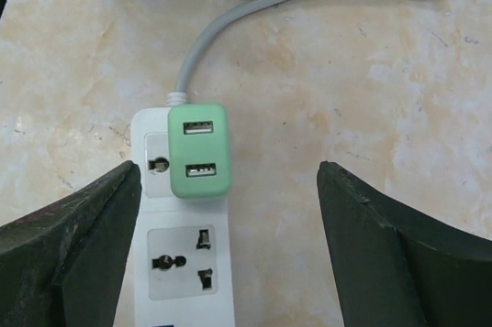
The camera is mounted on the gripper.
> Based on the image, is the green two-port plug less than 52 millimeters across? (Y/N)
Y.
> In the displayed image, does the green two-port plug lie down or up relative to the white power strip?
up
